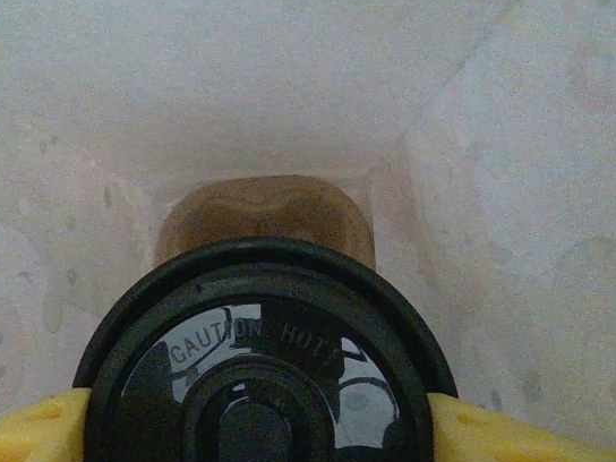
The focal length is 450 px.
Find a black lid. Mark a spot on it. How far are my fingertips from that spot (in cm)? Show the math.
Where the fingertips would meet: at (261, 418), depth: about 9.4 cm
Black lid: at (261, 375), depth: about 8.7 cm
Ahead = object depth - fingertip depth = 8.7 - 9.4 = -0.7 cm
Right of the fingertips: about 0.0 cm
Down from the fingertips: about -1.1 cm
Total distance = sqrt(ahead^2 + right^2 + down^2) = sqrt((-0.7)^2 + 0.0^2 + (-1.1)^2) = 1.3 cm
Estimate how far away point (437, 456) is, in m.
0.083
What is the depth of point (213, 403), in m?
0.086
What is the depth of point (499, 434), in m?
0.073
